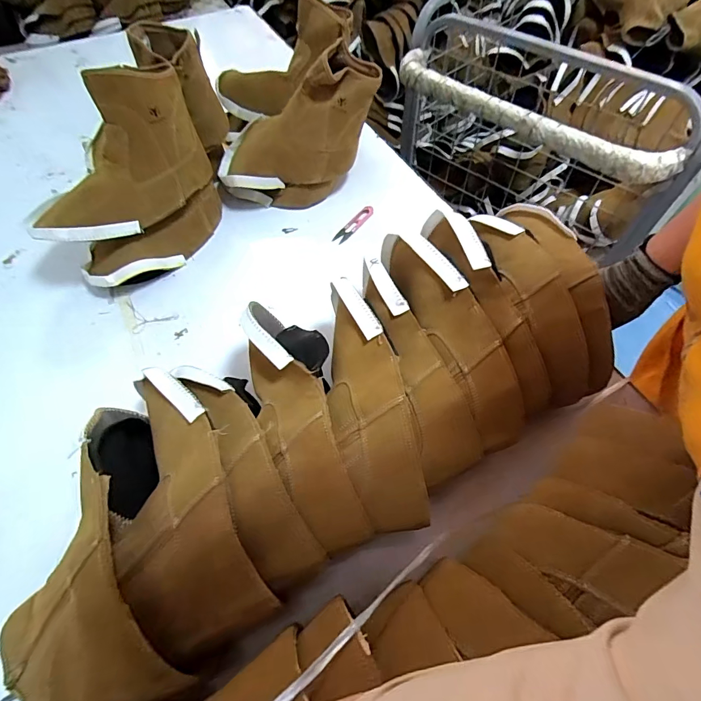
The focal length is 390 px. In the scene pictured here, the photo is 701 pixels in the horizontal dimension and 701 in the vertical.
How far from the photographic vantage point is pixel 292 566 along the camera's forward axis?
0.334m

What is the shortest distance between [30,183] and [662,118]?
1.656m

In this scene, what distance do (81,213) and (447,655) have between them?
695mm

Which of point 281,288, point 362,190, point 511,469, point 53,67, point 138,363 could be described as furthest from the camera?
point 53,67

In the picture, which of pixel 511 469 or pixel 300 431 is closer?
pixel 300 431

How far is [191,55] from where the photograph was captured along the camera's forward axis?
0.625 meters

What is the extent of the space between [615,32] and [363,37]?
0.897 meters

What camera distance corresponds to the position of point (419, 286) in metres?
0.451

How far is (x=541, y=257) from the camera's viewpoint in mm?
467

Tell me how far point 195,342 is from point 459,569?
0.450m

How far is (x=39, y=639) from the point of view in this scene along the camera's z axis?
320 mm

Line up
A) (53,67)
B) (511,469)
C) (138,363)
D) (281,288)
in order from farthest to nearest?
(53,67) → (281,288) → (138,363) → (511,469)

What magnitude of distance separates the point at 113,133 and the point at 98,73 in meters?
0.072

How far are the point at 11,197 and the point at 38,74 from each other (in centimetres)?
51.8

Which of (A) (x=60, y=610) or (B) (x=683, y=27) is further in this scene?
(B) (x=683, y=27)

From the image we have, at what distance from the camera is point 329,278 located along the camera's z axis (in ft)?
2.085

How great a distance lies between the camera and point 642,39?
4.105 ft

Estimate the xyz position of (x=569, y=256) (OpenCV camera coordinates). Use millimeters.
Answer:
(262, -112, 473)

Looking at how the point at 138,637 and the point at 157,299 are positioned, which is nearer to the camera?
the point at 138,637

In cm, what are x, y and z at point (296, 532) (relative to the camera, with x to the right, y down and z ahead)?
(-4.6, 15.6, 33.8)

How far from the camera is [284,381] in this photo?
0.417 meters

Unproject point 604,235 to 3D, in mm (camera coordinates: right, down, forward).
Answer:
(747, -338, 1161)

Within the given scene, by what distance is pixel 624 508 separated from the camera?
1.045ft
